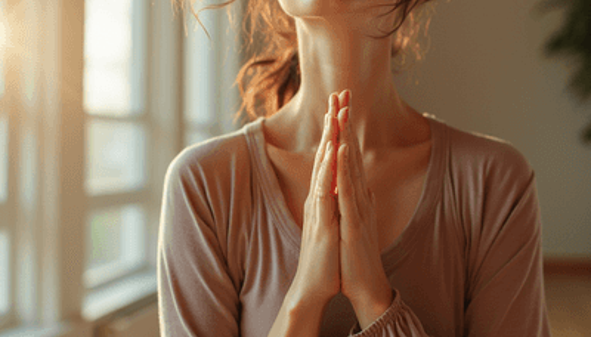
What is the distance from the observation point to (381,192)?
0.97m

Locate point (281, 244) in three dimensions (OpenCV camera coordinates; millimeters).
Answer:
(-16, 92, 930)

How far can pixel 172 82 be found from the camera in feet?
11.6

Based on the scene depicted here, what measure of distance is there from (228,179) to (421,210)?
25cm

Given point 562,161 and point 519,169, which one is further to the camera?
point 562,161

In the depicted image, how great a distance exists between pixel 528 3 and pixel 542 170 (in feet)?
4.47

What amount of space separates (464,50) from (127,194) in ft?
11.9

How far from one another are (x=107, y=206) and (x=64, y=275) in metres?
0.66

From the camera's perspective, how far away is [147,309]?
3031 millimetres

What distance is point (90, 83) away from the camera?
9.91ft

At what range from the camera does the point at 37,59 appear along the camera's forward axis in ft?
8.01

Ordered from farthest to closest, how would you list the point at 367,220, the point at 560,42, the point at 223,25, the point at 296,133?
1. the point at 560,42
2. the point at 223,25
3. the point at 296,133
4. the point at 367,220

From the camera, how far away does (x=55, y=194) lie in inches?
96.7

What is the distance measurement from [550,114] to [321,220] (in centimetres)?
551

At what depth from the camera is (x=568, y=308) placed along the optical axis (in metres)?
4.46

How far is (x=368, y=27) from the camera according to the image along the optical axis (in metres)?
0.93

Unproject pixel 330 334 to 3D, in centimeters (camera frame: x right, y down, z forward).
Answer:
(4, 20, 93)

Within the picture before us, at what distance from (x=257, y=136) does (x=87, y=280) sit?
2265mm

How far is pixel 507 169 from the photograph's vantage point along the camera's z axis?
936mm

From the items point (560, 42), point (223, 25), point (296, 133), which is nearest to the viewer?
point (296, 133)

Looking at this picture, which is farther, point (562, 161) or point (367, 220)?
point (562, 161)

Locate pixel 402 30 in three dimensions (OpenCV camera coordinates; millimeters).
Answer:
(174, -224, 1188)

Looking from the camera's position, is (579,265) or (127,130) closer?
(127,130)
